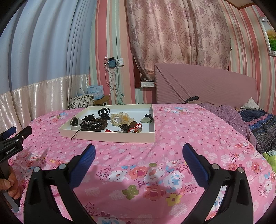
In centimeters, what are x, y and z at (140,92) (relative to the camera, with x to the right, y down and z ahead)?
(3.1, -23.8, 120.5)

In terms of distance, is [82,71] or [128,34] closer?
[128,34]

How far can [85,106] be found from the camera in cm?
83.6

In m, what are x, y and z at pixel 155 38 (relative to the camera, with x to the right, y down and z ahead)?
(0.185, -0.795, 0.922)

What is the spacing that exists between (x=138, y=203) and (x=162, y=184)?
5.4 centimetres

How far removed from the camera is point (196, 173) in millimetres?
70

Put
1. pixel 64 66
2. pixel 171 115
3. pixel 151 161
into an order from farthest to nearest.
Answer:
pixel 64 66
pixel 171 115
pixel 151 161

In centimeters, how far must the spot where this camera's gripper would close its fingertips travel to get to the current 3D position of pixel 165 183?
10.0

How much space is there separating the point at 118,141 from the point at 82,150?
0.339ft

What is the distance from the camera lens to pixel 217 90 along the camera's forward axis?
102.2 cm

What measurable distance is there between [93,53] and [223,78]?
1.656 m

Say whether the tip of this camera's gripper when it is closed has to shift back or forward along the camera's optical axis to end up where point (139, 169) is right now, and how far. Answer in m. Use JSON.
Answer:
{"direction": "forward", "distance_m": 0.059}

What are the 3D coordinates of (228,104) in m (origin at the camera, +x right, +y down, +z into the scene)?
(1.219, -0.115, 1.044)

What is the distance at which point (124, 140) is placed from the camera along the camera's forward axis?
0.914 ft

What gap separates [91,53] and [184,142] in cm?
131.5

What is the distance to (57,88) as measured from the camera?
2.048 feet

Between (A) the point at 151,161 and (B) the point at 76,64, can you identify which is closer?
(A) the point at 151,161

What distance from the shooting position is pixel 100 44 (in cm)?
100.9

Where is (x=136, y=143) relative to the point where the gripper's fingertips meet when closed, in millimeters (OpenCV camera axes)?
(-7, 45, 146)

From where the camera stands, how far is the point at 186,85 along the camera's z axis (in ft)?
3.397

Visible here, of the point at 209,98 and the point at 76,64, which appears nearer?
the point at 76,64

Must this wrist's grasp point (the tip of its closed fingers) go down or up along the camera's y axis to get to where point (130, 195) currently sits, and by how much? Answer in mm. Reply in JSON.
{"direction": "down", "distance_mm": 95}

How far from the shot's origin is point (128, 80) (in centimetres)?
115.9

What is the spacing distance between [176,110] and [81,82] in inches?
44.93

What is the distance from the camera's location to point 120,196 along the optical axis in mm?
130

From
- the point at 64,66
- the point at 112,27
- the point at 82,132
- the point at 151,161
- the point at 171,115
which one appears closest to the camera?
the point at 151,161

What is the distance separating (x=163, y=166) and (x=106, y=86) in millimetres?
1173
